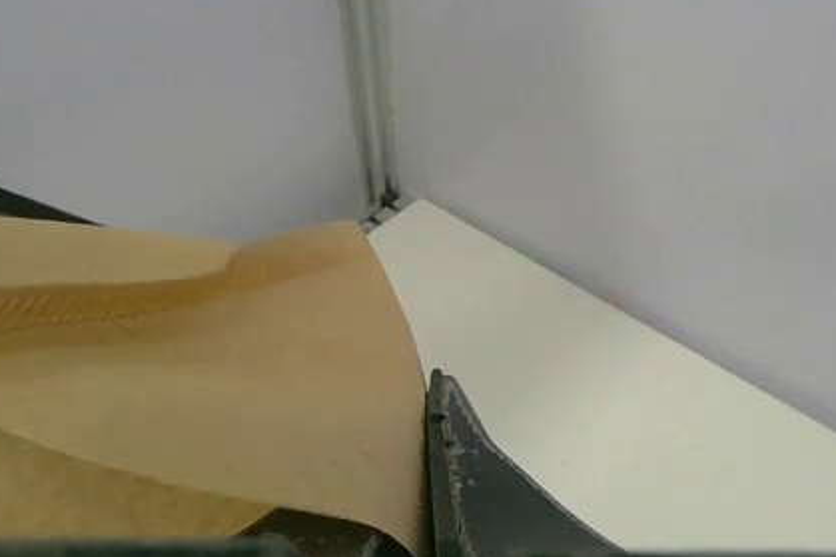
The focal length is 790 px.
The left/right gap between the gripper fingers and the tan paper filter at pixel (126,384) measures 0.042 metres left.
